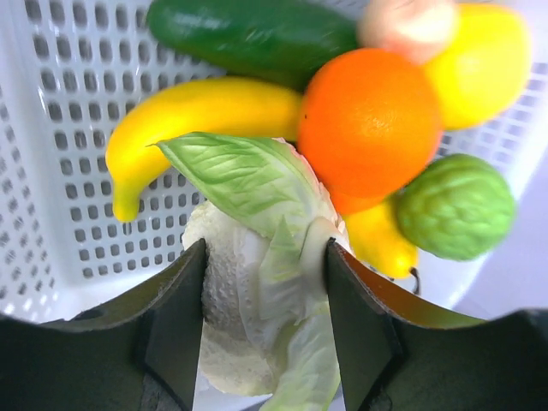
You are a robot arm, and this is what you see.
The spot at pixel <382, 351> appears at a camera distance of 7.5 centimetres.
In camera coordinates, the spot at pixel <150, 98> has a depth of 18.3 centimetres.
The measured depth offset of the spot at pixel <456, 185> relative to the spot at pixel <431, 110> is 5.7 centimetres.
